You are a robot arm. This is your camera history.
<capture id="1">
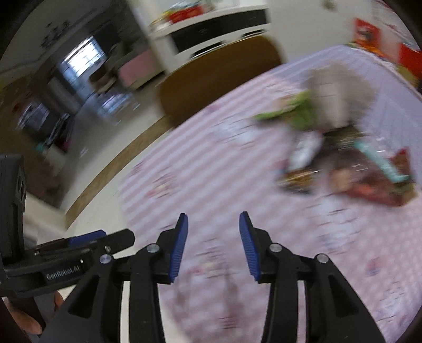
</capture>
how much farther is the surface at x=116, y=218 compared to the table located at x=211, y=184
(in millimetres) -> 902 mm
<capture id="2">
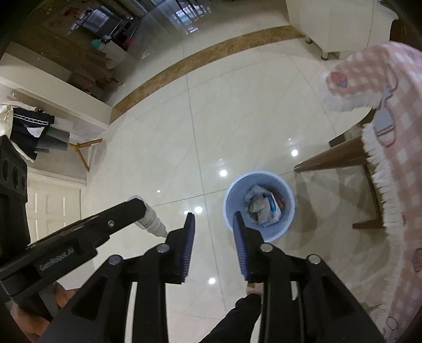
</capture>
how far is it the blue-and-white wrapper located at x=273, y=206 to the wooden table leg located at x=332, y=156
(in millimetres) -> 361 mm
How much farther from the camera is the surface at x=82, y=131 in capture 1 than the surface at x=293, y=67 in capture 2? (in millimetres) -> 1656 mm
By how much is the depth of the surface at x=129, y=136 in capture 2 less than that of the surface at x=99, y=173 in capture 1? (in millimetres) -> 244 mm
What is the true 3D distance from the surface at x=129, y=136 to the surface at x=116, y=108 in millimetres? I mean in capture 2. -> 610 mm
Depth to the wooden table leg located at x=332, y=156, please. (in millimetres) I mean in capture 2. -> 342 mm
